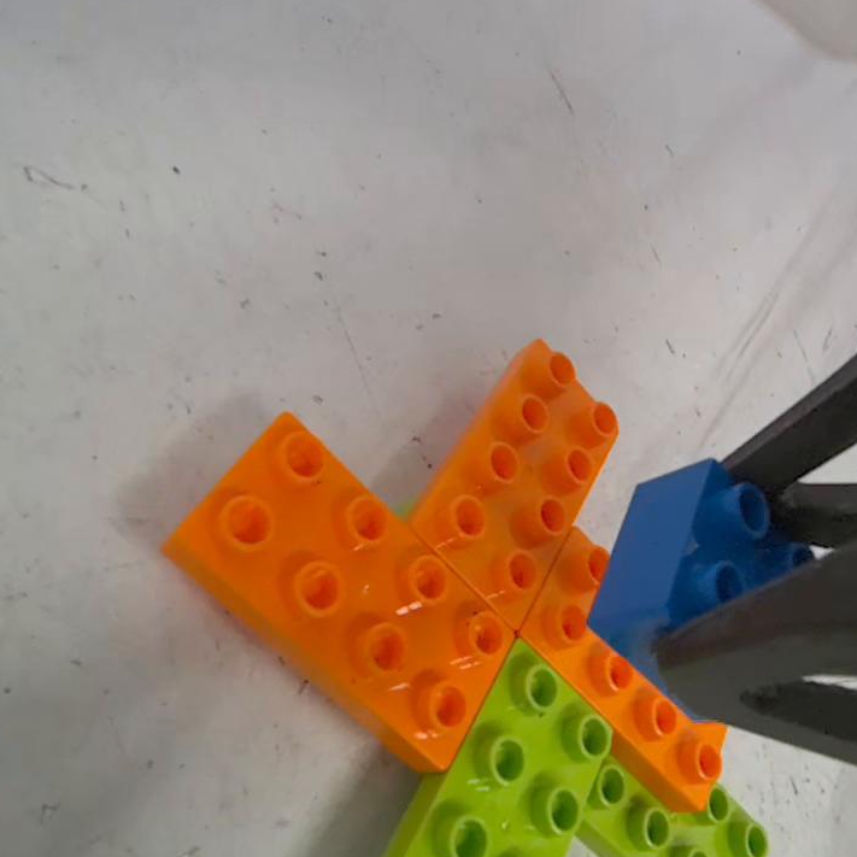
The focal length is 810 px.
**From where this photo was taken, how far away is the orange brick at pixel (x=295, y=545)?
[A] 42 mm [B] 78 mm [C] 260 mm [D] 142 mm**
D

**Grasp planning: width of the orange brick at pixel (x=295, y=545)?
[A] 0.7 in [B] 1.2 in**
B

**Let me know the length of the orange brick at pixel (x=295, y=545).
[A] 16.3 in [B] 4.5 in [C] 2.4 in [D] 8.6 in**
C

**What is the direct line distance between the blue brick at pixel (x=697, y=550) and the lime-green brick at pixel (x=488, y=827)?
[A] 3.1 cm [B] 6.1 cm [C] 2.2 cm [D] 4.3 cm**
B

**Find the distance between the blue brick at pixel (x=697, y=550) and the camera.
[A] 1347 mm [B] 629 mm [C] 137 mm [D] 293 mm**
C

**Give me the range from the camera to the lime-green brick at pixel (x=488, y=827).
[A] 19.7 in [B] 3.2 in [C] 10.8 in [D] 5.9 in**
D

